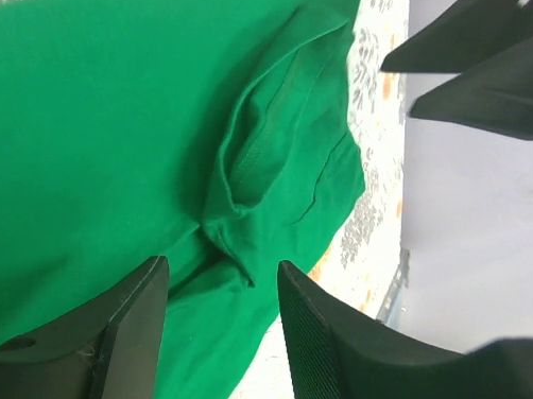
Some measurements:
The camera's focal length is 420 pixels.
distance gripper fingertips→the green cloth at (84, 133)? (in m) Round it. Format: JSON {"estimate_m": 0.07}
